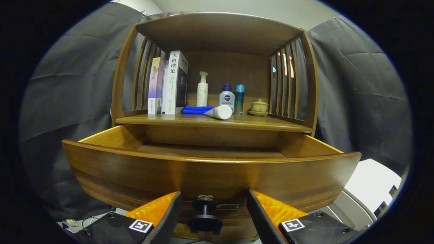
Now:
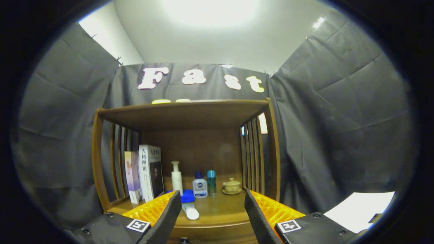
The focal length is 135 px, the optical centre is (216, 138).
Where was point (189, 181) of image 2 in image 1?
[213, 98]
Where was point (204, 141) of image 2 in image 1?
[234, 63]
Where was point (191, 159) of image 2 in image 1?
[219, 77]
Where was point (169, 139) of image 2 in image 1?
[198, 58]
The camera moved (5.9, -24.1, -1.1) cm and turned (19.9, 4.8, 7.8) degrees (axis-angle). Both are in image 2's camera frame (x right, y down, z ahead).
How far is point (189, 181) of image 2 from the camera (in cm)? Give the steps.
Match in image 1: (213, 98)
Lens distortion: too large to triangulate
Estimated depth ≈ 68.0 cm
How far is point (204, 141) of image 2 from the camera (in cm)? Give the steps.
Match in image 1: (234, 63)
Lens distortion: too large to triangulate
Estimated depth ≈ 72.9 cm
